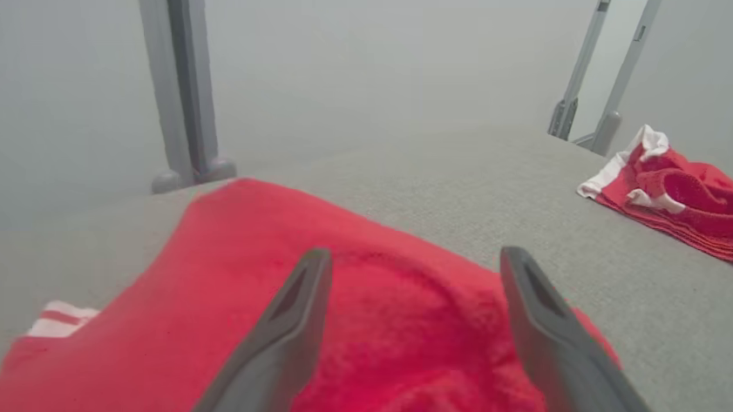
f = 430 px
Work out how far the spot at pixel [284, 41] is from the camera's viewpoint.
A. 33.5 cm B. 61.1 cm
B
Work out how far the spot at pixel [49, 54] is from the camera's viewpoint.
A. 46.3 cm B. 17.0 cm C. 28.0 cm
A
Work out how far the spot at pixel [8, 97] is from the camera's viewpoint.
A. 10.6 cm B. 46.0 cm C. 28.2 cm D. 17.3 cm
B
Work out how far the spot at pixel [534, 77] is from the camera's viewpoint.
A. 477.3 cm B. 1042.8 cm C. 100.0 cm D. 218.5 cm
C
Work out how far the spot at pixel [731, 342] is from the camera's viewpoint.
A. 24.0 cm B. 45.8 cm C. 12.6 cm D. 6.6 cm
A
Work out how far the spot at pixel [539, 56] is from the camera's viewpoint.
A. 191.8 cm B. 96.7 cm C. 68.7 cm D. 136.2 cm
B
